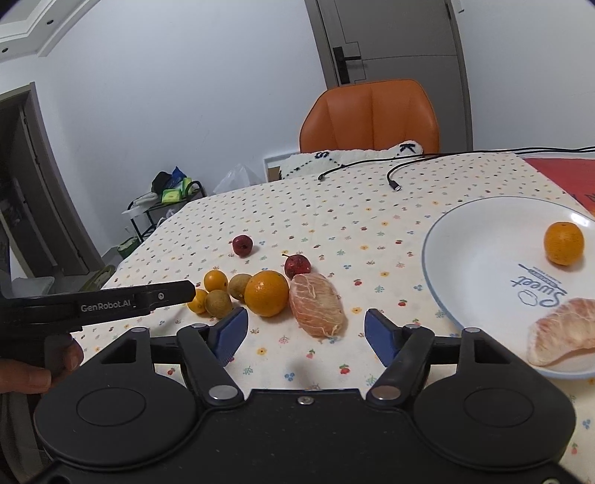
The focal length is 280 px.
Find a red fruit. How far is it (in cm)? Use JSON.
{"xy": [296, 264], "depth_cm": 25.8}
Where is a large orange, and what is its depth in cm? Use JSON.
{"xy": [267, 289], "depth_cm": 21.8}
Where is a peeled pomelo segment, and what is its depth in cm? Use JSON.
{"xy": [315, 303], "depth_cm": 21.0}
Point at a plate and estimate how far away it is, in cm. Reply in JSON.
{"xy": [482, 254], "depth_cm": 21.4}
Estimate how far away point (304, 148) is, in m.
0.916
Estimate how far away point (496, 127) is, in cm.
112.4
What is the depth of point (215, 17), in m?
1.247
